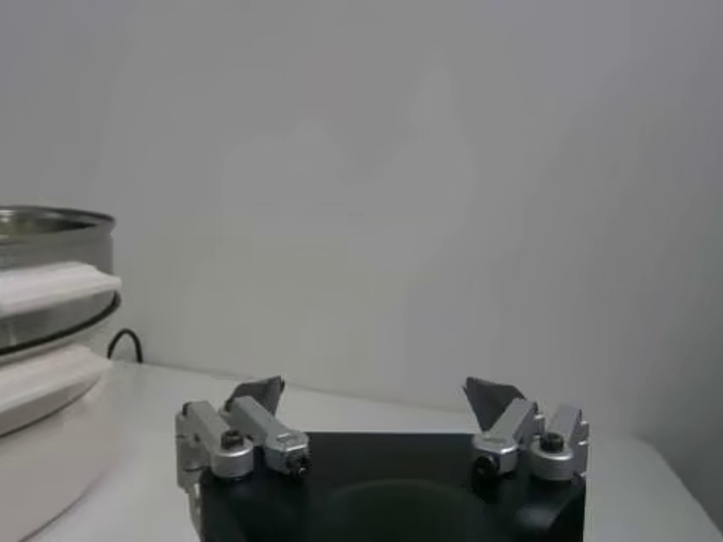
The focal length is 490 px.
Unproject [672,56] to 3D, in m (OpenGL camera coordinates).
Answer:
(0.327, 0.226, -0.518)

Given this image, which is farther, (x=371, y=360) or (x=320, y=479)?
(x=371, y=360)

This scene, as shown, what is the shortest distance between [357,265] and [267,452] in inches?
18.47

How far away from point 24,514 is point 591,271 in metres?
0.579

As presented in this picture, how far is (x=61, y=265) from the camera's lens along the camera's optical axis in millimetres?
322

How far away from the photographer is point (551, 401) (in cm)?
59.9

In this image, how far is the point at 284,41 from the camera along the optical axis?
59.0 centimetres

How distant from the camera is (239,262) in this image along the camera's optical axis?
64.1cm

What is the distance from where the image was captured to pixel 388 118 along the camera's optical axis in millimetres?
581

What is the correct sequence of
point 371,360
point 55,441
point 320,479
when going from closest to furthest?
point 320,479
point 55,441
point 371,360

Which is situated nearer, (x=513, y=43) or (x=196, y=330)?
(x=513, y=43)

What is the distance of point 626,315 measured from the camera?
568mm

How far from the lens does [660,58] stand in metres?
0.520

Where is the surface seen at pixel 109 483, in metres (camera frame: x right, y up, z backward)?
(-0.215, -0.182, -0.403)

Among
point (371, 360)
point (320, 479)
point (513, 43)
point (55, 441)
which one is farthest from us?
point (371, 360)

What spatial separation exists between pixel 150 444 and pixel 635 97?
0.622m

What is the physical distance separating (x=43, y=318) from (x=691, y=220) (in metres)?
0.626

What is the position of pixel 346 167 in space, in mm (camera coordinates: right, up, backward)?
(-19, 127, -599)

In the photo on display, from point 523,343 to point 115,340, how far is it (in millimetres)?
551

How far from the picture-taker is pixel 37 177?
2.200 ft

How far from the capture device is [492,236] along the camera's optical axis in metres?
0.581

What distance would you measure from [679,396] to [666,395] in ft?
0.048

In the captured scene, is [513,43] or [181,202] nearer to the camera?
[513,43]
